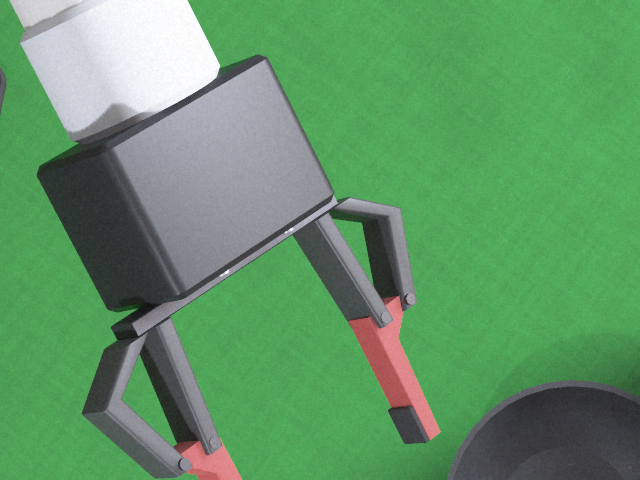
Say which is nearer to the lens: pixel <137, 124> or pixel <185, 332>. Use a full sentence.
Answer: Between pixel <137, 124> and pixel <185, 332>, the one more in the foreground is pixel <137, 124>.
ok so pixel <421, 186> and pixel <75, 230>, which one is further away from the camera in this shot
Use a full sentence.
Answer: Comparing pixel <75, 230> and pixel <421, 186>, the more distant object is pixel <421, 186>.
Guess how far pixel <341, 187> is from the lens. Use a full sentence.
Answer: The distance between the camera and pixel <341, 187> comes out to 97 centimeters.
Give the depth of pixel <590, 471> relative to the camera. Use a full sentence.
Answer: Measured from the camera, pixel <590, 471> is 94 centimeters away.
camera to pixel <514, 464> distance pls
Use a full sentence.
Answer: The camera depth at pixel <514, 464> is 94 centimeters.
